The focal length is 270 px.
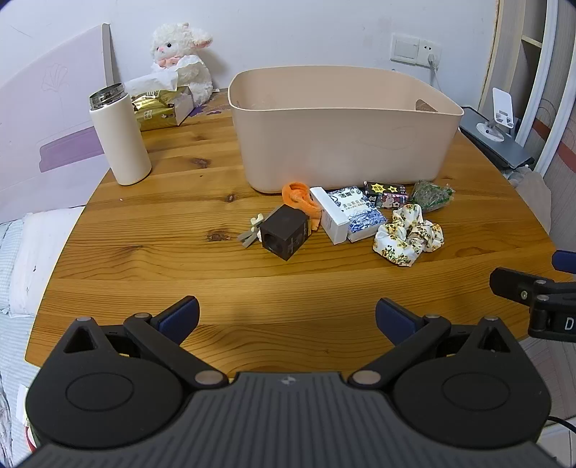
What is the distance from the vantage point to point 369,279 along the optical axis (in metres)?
0.250

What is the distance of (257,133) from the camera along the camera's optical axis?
10.09 inches

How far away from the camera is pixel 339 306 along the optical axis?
232 mm

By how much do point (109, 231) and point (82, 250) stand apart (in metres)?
0.048

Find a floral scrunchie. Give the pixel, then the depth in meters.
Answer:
[406, 235], 0.271 meters

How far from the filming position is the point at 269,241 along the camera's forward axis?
265mm

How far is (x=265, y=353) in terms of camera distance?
20.4 centimetres

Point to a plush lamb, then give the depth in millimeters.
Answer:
(184, 58), 487 millimeters

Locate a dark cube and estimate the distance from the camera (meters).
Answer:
(284, 234), 0.248 meters

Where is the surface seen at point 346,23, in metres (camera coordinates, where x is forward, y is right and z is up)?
(0.546, 0.156, 0.564)

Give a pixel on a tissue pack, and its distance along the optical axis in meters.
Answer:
(162, 104), 0.475 meters

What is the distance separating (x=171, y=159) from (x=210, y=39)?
1.116 ft

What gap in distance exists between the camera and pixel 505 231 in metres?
0.287

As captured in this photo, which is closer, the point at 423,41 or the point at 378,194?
the point at 378,194

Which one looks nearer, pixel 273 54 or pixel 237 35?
pixel 237 35

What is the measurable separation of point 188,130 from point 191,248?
314 mm

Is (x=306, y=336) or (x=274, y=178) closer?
(x=306, y=336)

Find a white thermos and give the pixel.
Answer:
(120, 138)

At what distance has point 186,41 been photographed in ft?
1.555

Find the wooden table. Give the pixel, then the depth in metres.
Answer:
(180, 281), 0.251 metres

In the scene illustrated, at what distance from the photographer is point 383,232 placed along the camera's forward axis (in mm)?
265

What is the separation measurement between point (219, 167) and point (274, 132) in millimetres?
156

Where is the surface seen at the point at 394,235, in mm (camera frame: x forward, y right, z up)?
(261, 108, -2)
